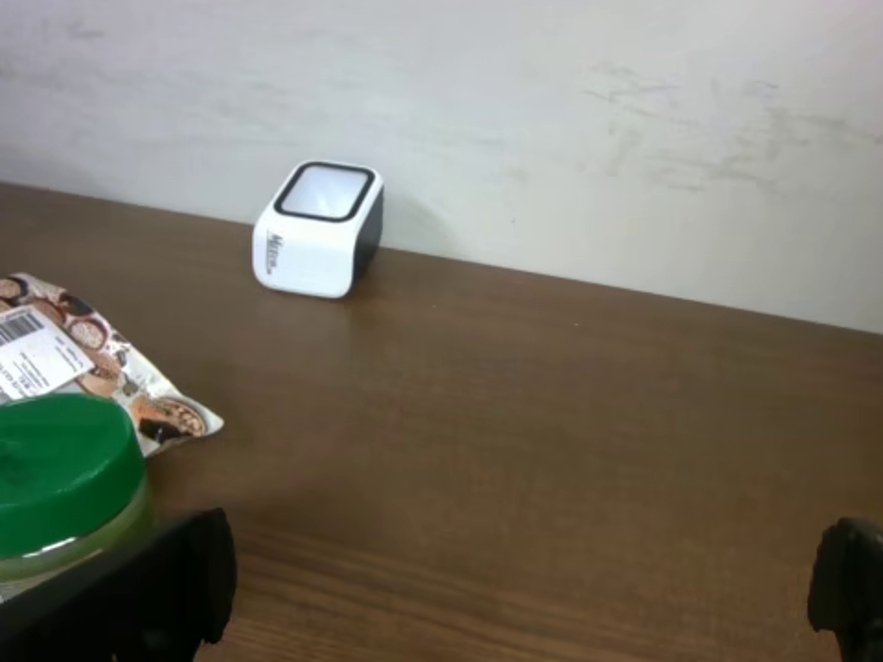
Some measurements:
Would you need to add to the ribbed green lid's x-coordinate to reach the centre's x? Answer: yes
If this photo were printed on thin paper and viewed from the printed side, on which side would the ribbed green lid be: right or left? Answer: left
